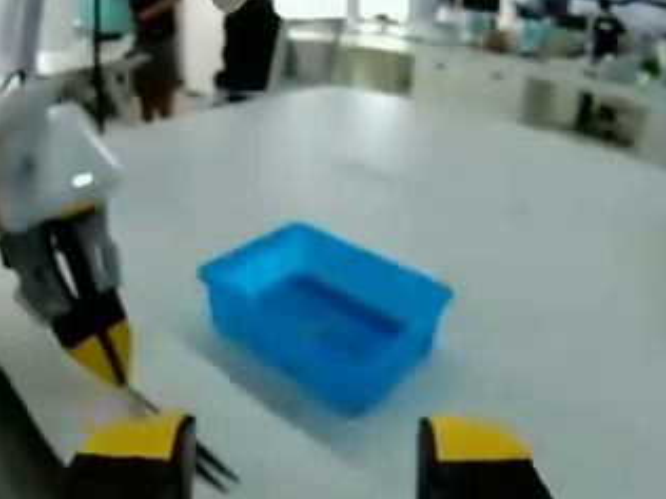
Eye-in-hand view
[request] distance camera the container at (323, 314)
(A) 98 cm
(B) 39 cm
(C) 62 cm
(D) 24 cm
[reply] B
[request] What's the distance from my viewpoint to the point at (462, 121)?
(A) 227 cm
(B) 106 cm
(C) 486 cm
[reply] B
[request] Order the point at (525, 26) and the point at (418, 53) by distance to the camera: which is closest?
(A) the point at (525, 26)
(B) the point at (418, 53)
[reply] B
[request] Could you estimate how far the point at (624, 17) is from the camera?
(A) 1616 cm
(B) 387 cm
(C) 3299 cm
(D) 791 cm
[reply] B
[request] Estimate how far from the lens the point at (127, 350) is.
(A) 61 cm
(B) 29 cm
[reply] B
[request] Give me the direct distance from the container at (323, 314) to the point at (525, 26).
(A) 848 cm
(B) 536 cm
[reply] B
